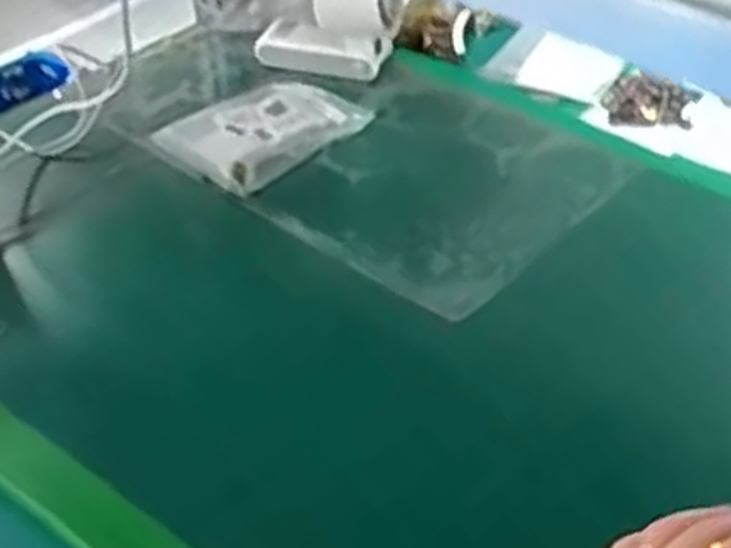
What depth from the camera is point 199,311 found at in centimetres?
71.7

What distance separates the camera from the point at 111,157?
0.769m

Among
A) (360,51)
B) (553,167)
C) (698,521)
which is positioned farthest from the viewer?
(360,51)

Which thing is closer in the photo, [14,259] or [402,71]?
[14,259]

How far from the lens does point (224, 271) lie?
2.382 feet

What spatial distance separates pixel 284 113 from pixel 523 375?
0.269m

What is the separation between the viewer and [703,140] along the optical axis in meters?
0.814

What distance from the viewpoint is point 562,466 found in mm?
770

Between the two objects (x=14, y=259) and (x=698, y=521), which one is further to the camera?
(x=14, y=259)

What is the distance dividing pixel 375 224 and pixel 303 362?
0.112 meters

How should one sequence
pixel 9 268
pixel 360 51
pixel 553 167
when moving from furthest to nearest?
pixel 360 51, pixel 553 167, pixel 9 268

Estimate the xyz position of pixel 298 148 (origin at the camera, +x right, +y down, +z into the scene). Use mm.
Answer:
(-49, -93, 762)

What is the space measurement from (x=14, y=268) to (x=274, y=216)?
17.2 centimetres

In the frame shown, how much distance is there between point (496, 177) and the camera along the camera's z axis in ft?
2.430

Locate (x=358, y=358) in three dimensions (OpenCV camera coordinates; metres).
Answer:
(-0.004, 0.062, 0.741)

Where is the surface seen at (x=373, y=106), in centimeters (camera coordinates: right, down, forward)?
(0.7, -13.5, 81.7)

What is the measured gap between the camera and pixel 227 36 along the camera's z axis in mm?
910

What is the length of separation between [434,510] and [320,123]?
30.7 cm

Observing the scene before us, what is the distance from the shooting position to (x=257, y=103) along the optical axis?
79.2 cm

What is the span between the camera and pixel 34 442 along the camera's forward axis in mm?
552

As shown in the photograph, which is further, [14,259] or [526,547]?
[526,547]

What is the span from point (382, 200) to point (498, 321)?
12.4 cm

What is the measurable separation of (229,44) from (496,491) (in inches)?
17.79
